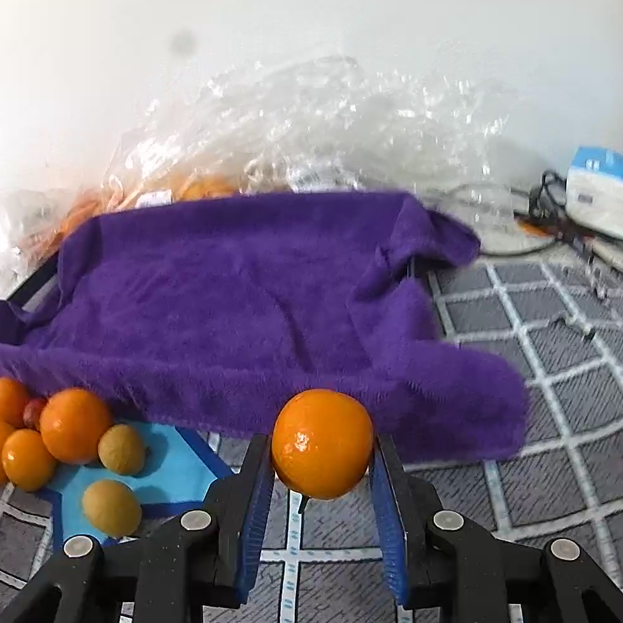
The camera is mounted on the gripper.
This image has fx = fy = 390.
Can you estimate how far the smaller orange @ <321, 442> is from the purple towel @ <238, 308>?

Around 16.7 cm, point to point.

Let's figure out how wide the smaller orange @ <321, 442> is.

I'd say 2.8 cm.

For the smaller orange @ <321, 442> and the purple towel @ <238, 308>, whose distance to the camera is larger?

The more distant is the purple towel.

